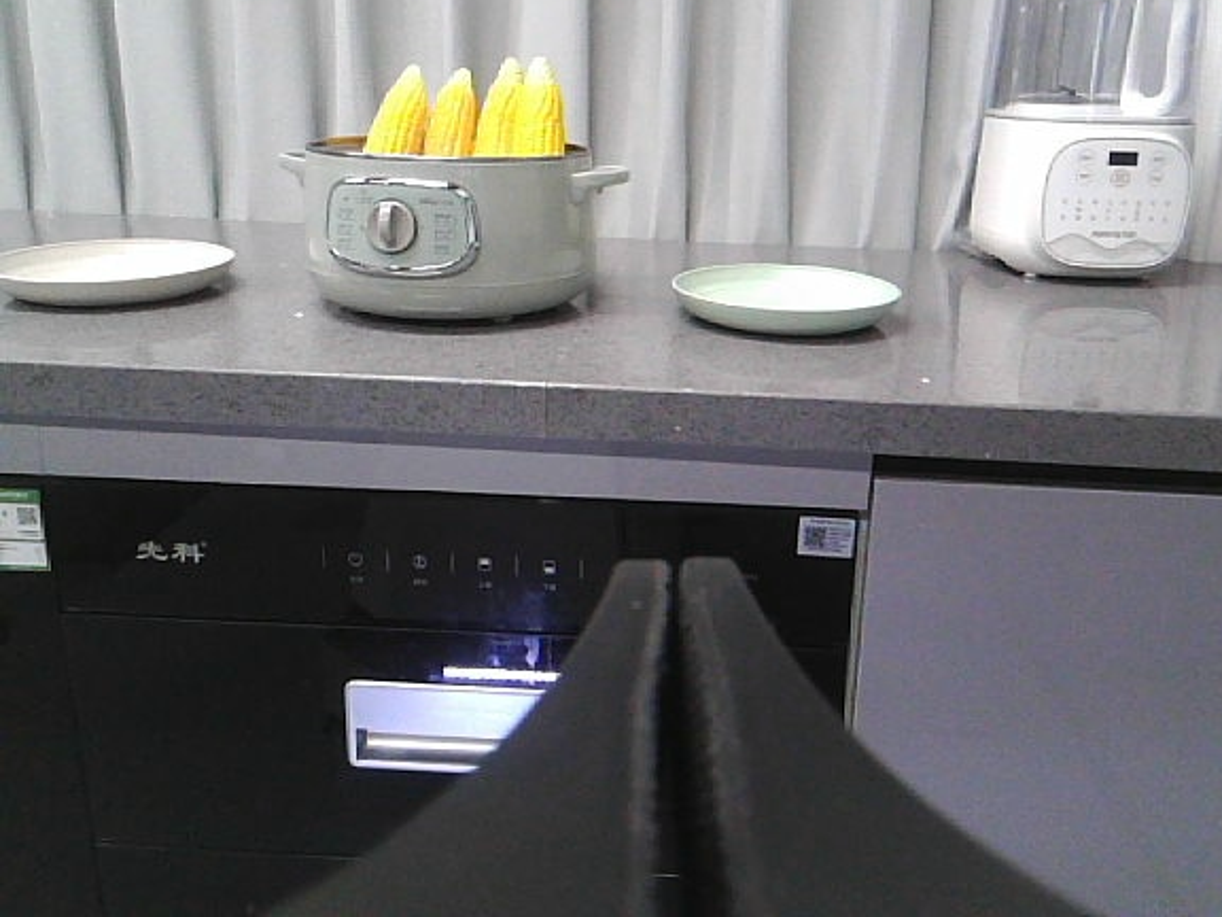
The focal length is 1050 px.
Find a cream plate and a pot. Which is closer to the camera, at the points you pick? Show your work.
Cream plate: pixel (794, 291), depth ≈ 97.9 cm
Pot: pixel (412, 236), depth ≈ 79.8 cm
Comparison: 79.8 < 97.9
Closer: pot
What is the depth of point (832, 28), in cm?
125.6
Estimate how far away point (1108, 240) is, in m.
1.093
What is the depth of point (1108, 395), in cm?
73.2
